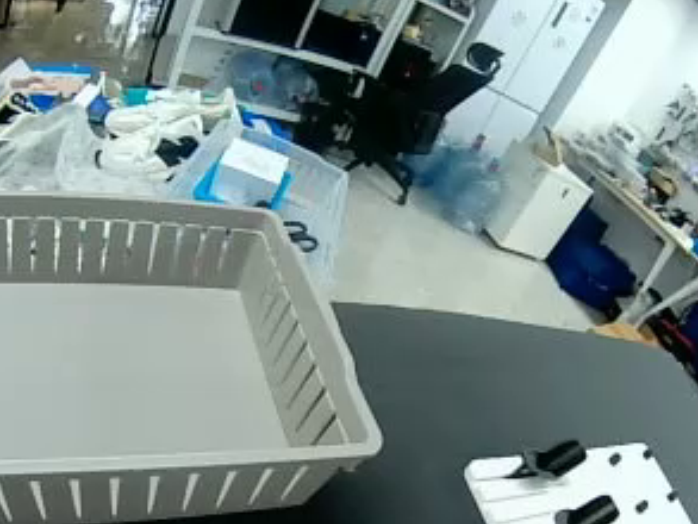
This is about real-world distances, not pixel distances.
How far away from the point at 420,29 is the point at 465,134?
0.821 m

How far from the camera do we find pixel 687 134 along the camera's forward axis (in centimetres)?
304.6

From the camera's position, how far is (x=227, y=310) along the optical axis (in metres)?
0.420

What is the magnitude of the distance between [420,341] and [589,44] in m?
3.687

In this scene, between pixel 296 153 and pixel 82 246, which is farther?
pixel 296 153

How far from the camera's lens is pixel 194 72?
9.981ft

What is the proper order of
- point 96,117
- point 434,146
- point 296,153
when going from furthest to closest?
1. point 434,146
2. point 96,117
3. point 296,153

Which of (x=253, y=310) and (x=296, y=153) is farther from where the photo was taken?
(x=296, y=153)

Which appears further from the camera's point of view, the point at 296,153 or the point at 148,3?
the point at 148,3

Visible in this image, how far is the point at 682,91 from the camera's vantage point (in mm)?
3111

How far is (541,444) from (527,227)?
2677 millimetres

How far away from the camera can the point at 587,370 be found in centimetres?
59.9

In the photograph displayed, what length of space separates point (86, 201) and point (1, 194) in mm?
71

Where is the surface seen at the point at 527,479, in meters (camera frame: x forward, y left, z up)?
(0.372, -0.151, -0.176)

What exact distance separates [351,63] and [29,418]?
3.101 meters

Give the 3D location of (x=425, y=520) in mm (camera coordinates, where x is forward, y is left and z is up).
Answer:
(313, -54, -177)

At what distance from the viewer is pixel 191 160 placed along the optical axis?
0.694m

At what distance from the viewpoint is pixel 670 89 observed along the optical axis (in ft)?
10.535

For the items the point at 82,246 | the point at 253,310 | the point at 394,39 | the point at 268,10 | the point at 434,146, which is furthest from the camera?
the point at 434,146

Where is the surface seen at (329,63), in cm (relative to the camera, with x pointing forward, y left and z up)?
(293.7, 11.6, 124.1)

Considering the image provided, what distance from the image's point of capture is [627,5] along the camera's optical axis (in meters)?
2.958

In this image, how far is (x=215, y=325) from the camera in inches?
15.72

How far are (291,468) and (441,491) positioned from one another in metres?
0.161
